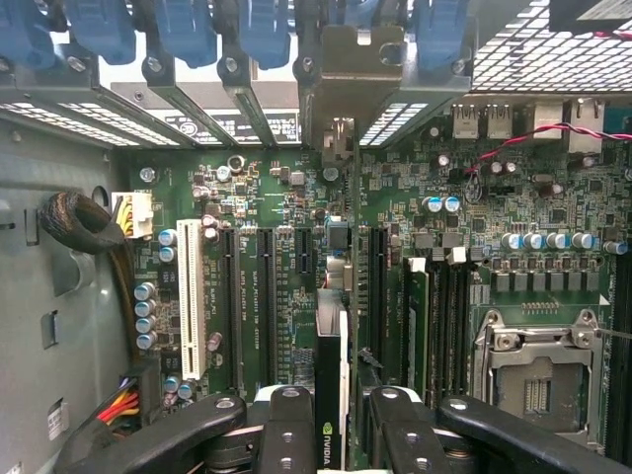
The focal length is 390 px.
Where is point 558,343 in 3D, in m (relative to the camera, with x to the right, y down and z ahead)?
(0.140, 0.058, 0.221)

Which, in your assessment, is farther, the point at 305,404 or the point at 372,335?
the point at 372,335

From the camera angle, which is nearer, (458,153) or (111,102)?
(111,102)

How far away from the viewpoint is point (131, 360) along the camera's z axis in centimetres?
21.6

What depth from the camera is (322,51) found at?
100 mm

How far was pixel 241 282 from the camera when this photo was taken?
0.217m

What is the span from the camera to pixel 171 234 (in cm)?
20.8

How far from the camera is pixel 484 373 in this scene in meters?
0.218

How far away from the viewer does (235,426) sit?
3.64 inches

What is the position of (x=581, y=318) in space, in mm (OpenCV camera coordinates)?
(154, 45, 223)

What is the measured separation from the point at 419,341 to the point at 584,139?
12.7cm

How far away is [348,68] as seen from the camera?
10.0 cm

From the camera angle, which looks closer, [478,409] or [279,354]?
[478,409]

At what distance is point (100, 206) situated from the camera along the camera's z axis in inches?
7.02

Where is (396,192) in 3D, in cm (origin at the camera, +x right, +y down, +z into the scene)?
(4.5, -2.7, 21.6)

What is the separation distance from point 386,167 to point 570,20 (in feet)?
0.435

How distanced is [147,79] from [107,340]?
149mm

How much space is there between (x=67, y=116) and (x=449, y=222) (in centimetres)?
18.4

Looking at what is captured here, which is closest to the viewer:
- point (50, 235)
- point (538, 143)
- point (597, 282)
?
point (50, 235)

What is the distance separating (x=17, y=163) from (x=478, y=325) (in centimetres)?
23.1

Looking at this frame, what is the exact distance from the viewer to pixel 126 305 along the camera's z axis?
0.212 metres

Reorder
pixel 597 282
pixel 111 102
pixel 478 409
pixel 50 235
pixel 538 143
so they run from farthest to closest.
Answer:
1. pixel 597 282
2. pixel 538 143
3. pixel 50 235
4. pixel 111 102
5. pixel 478 409

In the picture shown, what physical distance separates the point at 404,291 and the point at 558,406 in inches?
4.57
